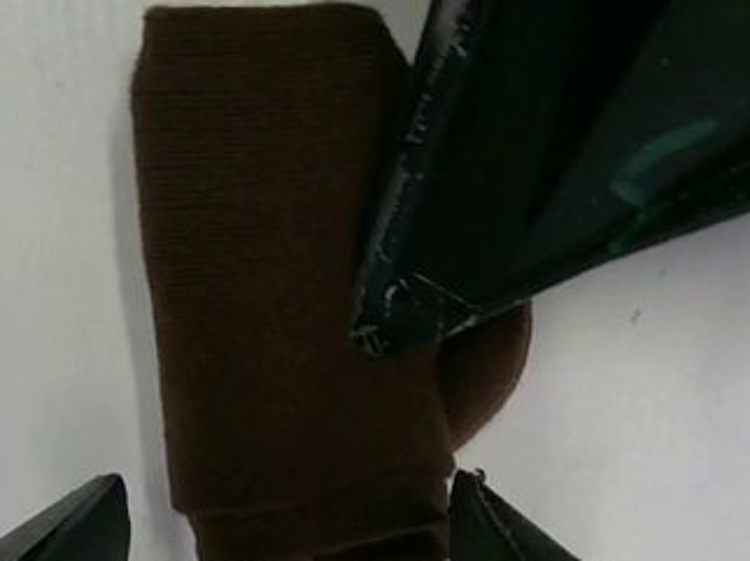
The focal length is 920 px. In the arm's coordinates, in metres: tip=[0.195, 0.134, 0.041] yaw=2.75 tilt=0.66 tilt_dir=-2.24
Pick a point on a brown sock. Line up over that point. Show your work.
Brown sock: pixel (306, 443)
Where the gripper would land: (279, 489)
Gap right in the image ≈ 0.005 m
Gap up in the image ≈ 0.007 m
Image right, in the arm's axes = (cos(yaw), sin(yaw)) = (cos(2.75), sin(2.75)) = (-0.924, 0.382)
Image up, in the arm's axes = (-sin(yaw), cos(yaw)) = (-0.382, -0.924)
Move = gap right * image right + gap up * image up = 0.005 * (-0.924, 0.382) + 0.007 * (-0.382, -0.924) = (-0.007, -0.005) m
Goal = tip + move = (0.195, 0.134) + (-0.007, -0.005) = (0.188, 0.129) m
Length of the move = sqrt((-0.007)^2 + (-0.005)^2) = 0.009 m
Already lined up (within 0.02 m)? 0.009 < 0.02, so yes
